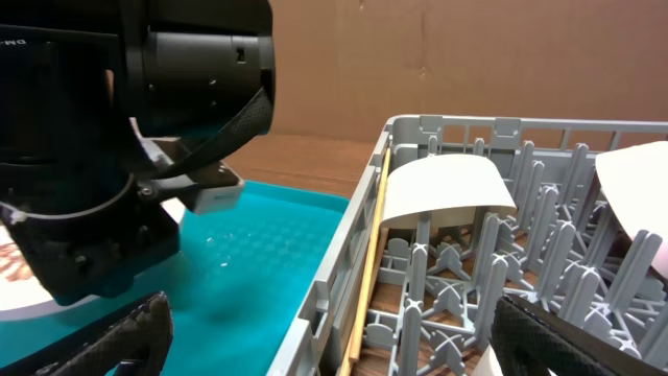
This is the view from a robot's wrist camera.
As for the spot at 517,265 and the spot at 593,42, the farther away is the spot at 593,42.
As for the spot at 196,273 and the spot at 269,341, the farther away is the spot at 196,273.
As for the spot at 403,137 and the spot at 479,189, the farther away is the spot at 403,137.
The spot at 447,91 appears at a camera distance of 556 mm.
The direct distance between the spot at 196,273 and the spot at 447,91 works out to 460 mm.
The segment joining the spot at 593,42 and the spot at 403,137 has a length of 286 mm.
